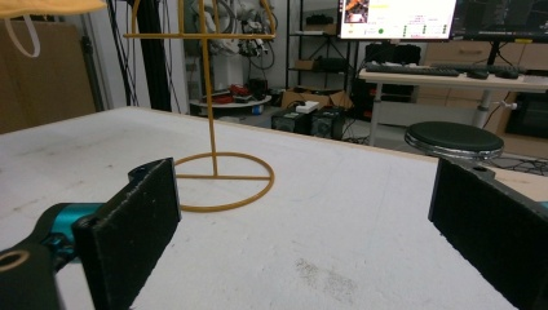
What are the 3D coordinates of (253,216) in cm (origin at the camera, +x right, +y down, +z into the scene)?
(-2.1, 6.5, 29.8)

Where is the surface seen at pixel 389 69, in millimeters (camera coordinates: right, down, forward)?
(590, -435, 1424)

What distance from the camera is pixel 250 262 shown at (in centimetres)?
23.5

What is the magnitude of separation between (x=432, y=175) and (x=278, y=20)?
331.8cm

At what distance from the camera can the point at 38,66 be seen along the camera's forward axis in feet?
4.627

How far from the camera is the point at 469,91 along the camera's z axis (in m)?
2.069

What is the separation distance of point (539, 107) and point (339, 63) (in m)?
1.636

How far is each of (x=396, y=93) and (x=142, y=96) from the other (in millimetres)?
2080

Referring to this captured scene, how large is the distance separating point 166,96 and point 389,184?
126.3 cm

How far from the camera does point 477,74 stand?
4.152 feet

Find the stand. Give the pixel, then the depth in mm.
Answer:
[213, 160], 359 mm

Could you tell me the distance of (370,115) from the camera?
109.83 inches

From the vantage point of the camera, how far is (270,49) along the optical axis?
3.402 metres

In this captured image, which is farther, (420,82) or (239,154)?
(420,82)

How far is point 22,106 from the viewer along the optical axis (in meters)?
1.365

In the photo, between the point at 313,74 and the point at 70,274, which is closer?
the point at 70,274

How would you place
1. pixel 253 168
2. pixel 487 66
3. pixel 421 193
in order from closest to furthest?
pixel 421 193 → pixel 253 168 → pixel 487 66

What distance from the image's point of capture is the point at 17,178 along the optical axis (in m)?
0.368
